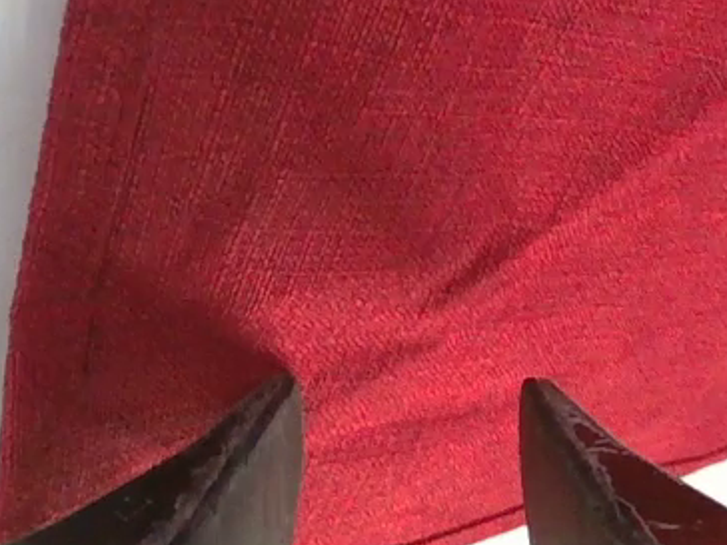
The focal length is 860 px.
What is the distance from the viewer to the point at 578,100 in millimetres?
141

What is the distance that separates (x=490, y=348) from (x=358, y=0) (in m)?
0.086

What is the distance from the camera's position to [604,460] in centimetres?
9.9

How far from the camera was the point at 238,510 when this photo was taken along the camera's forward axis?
4.05 inches

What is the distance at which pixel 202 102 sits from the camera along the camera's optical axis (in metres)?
0.107

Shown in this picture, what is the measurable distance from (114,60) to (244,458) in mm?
49

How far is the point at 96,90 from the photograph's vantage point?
0.323ft

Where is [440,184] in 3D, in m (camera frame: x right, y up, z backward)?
(0.012, 0.014, -0.137)

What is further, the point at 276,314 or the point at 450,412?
the point at 450,412

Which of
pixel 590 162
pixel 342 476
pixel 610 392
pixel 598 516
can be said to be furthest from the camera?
pixel 610 392

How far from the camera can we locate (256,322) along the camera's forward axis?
136 millimetres

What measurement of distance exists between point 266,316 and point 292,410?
1.7cm

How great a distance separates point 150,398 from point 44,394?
17mm

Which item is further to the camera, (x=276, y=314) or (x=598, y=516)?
(x=276, y=314)

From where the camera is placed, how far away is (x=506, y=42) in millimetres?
125

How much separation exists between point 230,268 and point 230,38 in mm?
35

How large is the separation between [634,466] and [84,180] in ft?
0.240

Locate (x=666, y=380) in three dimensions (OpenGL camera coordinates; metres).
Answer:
(0.084, -0.030, -0.232)

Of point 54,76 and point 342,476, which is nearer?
point 54,76

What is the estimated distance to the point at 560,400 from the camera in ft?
0.409

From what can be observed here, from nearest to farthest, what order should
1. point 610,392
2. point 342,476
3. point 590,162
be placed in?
point 590,162 < point 342,476 < point 610,392

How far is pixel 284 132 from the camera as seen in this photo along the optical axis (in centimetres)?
11.6

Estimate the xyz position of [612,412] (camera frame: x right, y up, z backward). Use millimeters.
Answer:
(68, -38, -228)
